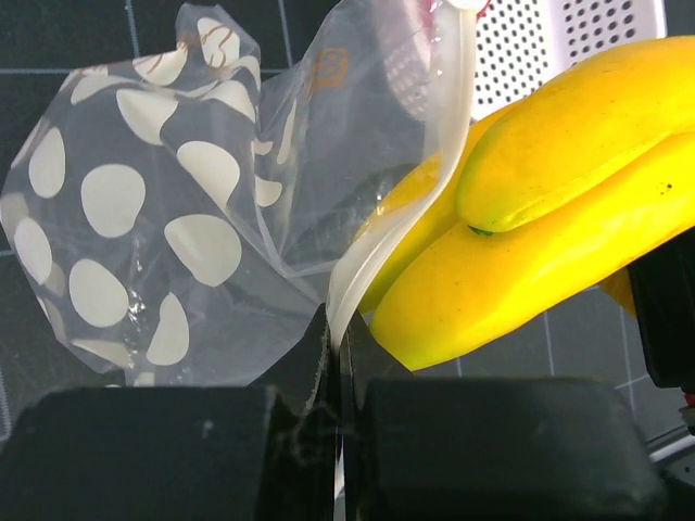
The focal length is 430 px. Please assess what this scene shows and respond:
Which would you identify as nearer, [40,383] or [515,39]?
[40,383]

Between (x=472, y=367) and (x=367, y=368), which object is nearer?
(x=367, y=368)

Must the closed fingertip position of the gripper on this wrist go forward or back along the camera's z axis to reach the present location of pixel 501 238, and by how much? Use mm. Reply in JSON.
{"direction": "back", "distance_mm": 37}

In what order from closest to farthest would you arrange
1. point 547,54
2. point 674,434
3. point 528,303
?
point 528,303, point 547,54, point 674,434

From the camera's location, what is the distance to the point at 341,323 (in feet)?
0.394

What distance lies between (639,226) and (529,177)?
0.031m

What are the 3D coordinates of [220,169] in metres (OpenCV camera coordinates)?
(-0.078, -0.057, 0.262)

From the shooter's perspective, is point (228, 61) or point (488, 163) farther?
point (228, 61)

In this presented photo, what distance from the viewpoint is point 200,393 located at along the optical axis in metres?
0.034

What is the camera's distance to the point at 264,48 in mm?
308

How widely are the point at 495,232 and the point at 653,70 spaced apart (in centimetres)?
5.7

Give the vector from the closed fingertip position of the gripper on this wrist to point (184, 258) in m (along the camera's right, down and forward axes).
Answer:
(-0.099, -0.021, 0.117)

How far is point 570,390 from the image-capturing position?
34mm

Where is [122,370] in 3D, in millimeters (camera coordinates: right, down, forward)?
(-145, 69, 271)

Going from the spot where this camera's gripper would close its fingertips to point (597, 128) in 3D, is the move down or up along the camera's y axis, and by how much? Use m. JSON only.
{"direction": "up", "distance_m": 0.052}

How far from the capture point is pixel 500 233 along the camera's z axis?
0.370ft

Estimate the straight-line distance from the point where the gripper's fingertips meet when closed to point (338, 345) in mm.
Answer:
42

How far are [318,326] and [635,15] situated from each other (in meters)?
0.401

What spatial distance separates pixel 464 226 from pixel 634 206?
0.042m

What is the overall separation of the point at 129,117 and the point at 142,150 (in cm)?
2.2

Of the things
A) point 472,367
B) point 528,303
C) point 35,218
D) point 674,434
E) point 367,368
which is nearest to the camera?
point 367,368

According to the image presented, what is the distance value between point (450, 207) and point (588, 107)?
0.043 meters

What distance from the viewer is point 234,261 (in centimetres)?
26.4

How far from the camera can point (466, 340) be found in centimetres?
11.5

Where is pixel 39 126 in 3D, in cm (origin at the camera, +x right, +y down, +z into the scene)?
(-18.7, -8.3, 25.5)

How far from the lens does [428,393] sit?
3.4 centimetres

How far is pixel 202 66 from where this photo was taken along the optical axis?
0.913 ft
